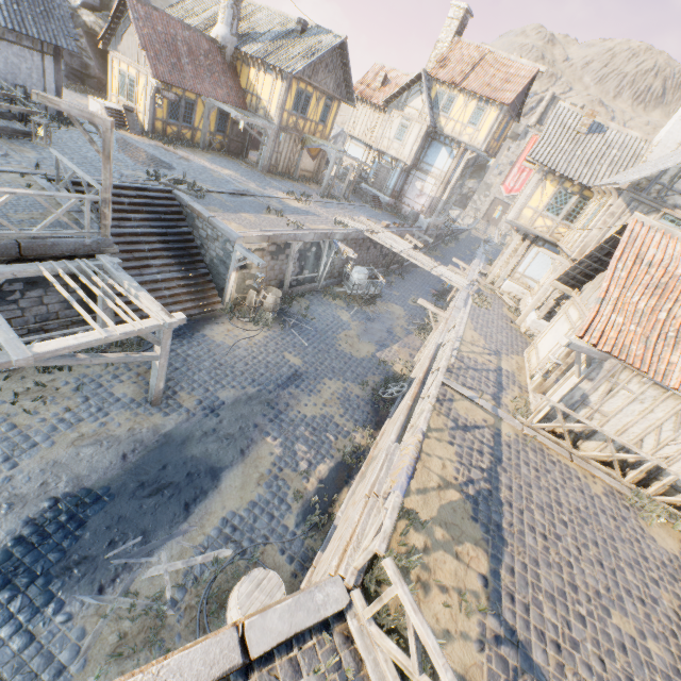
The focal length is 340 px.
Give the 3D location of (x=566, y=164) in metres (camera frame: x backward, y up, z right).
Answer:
(-17.58, 9.09, 11.67)

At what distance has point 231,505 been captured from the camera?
8.31m

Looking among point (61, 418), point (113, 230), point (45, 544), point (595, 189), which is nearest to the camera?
point (45, 544)

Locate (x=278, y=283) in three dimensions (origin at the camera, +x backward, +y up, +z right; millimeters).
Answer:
(-16797, 2808, -3071)

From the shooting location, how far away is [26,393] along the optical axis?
8586mm

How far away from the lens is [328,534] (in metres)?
8.31

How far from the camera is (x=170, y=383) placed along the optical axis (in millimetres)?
10523

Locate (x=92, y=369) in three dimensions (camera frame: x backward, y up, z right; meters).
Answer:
(-9.84, -0.85, -7.18)

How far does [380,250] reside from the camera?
2472 cm

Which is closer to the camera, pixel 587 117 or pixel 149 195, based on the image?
pixel 149 195

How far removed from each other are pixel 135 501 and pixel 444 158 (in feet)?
98.9

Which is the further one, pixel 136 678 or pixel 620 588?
pixel 620 588

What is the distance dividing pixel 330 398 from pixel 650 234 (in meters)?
10.9

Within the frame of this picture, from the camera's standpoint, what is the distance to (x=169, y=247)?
1349cm

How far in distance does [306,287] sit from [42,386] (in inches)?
479

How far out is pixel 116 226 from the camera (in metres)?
12.2

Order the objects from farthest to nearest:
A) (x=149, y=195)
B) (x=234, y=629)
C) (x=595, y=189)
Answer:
(x=595, y=189), (x=149, y=195), (x=234, y=629)

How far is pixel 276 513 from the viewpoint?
8.59 m

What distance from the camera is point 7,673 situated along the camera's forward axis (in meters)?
5.14

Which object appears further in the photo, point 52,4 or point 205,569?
point 52,4

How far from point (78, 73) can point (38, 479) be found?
89.1 ft

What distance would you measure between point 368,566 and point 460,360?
27.0 feet

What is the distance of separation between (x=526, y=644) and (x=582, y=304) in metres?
10.4
